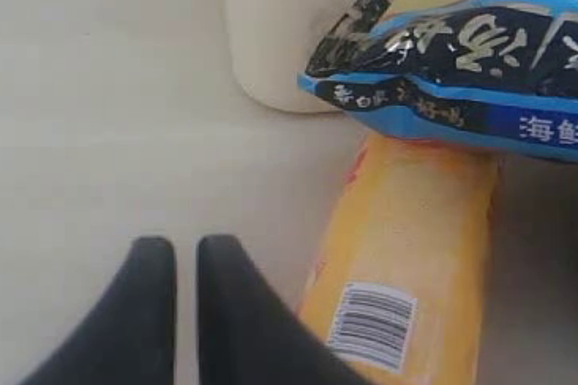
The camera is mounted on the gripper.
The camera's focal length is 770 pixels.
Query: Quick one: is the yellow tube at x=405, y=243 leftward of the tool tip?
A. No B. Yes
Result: A
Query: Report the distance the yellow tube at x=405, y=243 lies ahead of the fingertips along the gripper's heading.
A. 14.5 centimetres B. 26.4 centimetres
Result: A
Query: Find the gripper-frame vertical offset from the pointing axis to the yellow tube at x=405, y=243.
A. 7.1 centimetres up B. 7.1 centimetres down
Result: B
